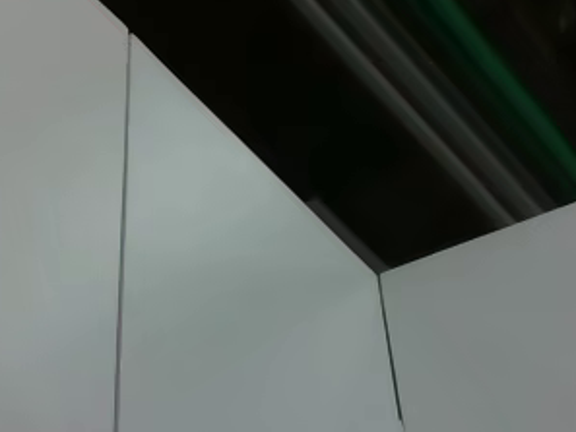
1. depth of the point at (272, 243)
Answer in metres. Answer in JSON.
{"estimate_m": 1.13}
2. How far into the scene is the point at (565, 99), counting from the camera in metres? Answer in JSON.
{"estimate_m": 3.61}
3. Range to the point at (505, 347) in metres? Answer in JSON.
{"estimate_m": 1.20}
4. Depth to the point at (365, 305), please. Answer in metres. Answer in JSON.
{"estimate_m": 1.28}
5. Estimate the distance from the camera to the point at (352, 138). Answer in metres. Answer in JSON.
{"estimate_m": 3.52}
